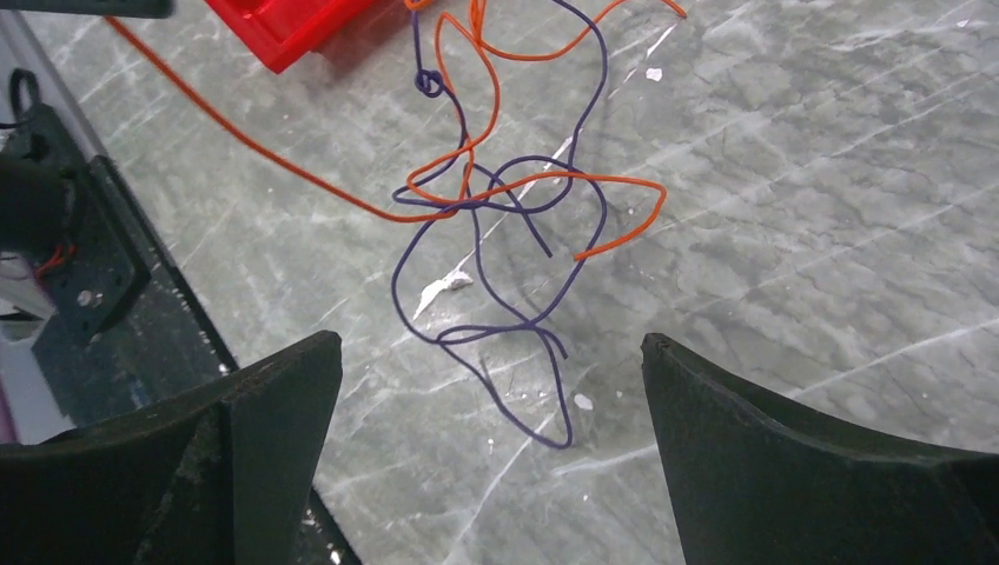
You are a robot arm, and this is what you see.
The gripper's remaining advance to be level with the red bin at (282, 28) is 17.9 centimetres.
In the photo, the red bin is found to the left of the gripper.
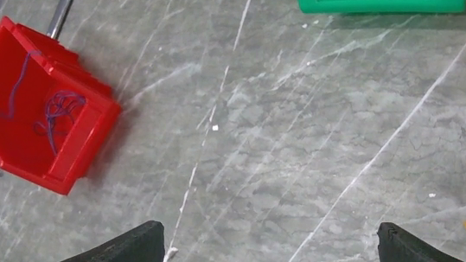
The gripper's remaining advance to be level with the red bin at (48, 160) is 21.7 centimetres.
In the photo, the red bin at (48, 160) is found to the left of the gripper.
